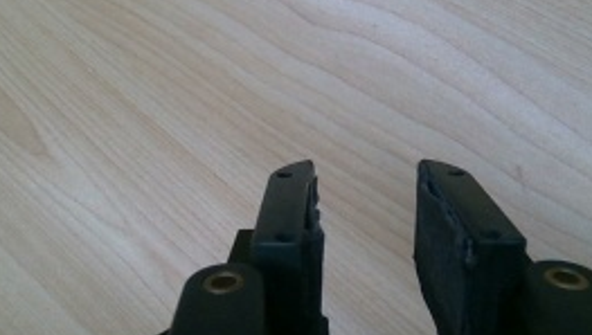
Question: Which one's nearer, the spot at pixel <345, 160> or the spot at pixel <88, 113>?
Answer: The spot at pixel <345, 160> is nearer the lens.

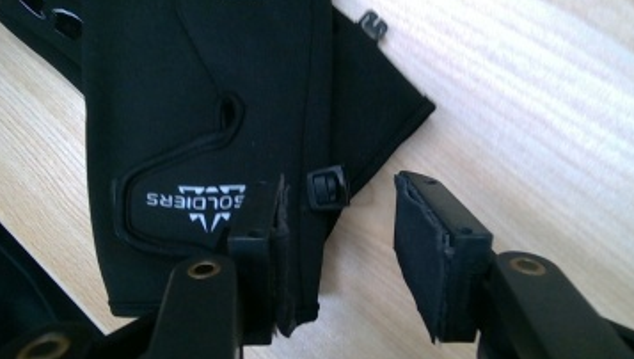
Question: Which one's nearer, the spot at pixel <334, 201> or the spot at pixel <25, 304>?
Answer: The spot at pixel <334, 201> is nearer the lens.

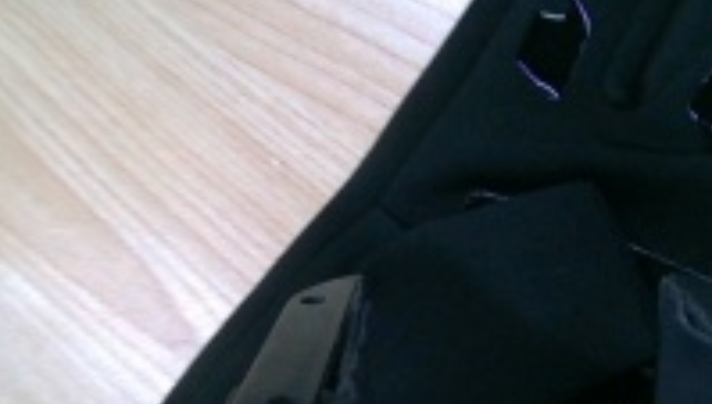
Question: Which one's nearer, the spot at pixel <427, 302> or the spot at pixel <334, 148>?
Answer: The spot at pixel <427, 302> is nearer the lens.

